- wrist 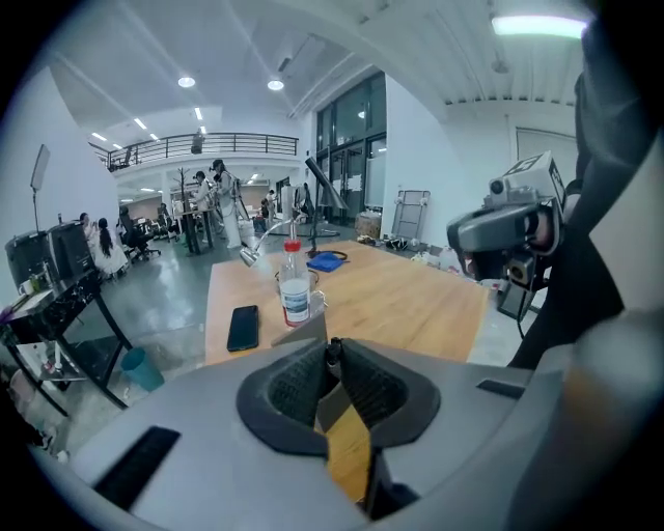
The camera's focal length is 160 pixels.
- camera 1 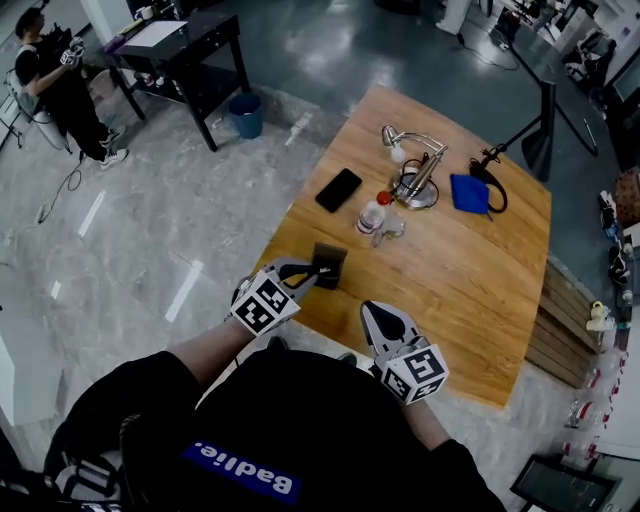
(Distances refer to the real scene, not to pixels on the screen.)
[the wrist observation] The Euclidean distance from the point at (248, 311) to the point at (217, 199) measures 2.96 metres.
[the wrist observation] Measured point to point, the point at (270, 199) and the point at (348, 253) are 5.34 metres apart.
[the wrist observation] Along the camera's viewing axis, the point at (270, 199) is 5.20 metres out.
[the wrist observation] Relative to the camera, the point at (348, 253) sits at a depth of 0.97 metres.
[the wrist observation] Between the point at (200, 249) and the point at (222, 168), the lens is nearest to the point at (222, 168).
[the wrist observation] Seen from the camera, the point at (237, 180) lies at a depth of 2.23 metres.
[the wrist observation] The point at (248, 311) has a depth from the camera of 0.41 metres.
